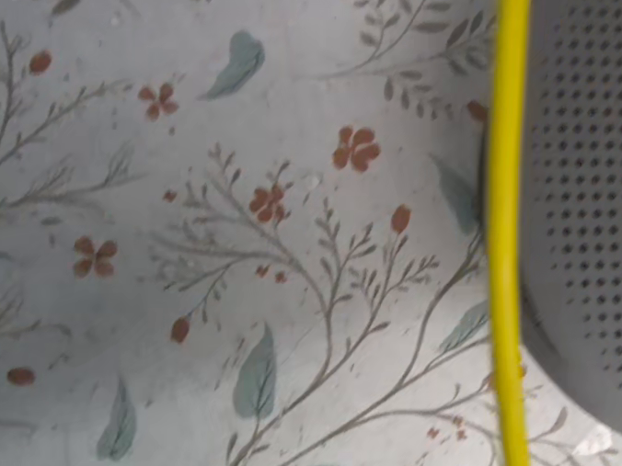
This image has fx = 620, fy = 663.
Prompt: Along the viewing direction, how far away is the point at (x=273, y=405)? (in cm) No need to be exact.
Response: 24 cm.

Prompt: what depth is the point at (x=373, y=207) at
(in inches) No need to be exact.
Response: 9 in.

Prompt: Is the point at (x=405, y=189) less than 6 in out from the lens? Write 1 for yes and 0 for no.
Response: 0

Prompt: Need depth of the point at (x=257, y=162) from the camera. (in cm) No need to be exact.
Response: 24 cm.

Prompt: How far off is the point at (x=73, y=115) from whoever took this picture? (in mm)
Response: 254 mm.

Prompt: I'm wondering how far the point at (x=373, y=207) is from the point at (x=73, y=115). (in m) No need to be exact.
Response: 0.10 m.

